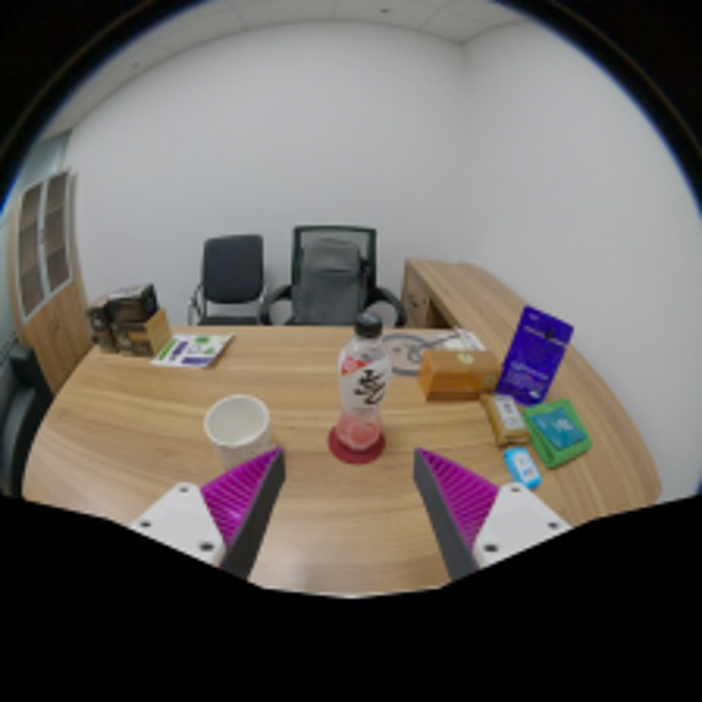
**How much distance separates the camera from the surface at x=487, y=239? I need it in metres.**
Maybe 1.29 metres.

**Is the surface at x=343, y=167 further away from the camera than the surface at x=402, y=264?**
No

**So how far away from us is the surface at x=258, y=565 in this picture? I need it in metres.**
Looks like 0.24 metres.

